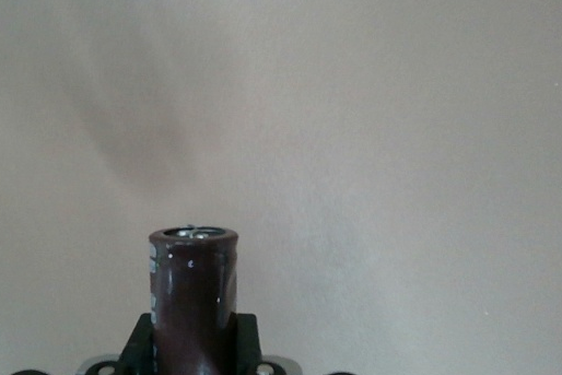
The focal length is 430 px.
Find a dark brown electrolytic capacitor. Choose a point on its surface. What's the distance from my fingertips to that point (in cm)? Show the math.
Where the fingertips would meet: at (196, 352), depth: about 16.4 cm
Dark brown electrolytic capacitor: at (192, 297), depth: about 12.5 cm
Forward = object depth - fingertip depth = 12.5 - 16.4 = -3.9 cm
Right of the fingertips: about 0.1 cm
Down from the fingertips: about -3.1 cm
Distance = sqrt(forward^2 + right^2 + down^2) = sqrt((-3.9)^2 + 0.1^2 + (-3.1)^2) = 5.0 cm
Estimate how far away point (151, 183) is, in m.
0.244
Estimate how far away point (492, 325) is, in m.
0.279
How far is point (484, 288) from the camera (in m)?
0.270
